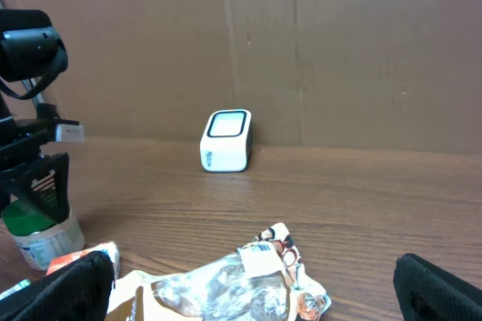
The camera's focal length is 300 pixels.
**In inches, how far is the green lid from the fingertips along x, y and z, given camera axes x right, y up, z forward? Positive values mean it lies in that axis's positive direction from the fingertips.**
(-10.3, -1.4, 9.3)

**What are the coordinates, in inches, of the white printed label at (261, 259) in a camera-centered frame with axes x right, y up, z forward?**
(0.2, -4.2, 12.2)

